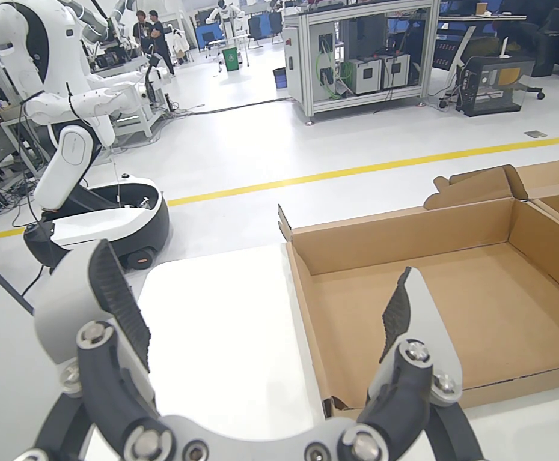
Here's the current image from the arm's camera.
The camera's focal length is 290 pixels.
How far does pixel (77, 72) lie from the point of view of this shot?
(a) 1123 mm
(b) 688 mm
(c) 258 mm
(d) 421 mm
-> (a) 1123 mm
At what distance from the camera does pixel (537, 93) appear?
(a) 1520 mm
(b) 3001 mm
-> (b) 3001 mm
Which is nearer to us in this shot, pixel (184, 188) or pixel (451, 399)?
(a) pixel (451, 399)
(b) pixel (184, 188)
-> (a) pixel (451, 399)
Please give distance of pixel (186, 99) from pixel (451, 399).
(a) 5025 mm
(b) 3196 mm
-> (a) 5025 mm
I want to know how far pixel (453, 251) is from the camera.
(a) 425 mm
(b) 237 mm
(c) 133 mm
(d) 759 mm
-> (a) 425 mm
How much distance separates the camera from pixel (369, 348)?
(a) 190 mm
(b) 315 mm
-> (b) 315 mm
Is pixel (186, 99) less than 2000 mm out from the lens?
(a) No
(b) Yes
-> (a) No
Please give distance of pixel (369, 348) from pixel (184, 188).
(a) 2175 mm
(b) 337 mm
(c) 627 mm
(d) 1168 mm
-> (a) 2175 mm
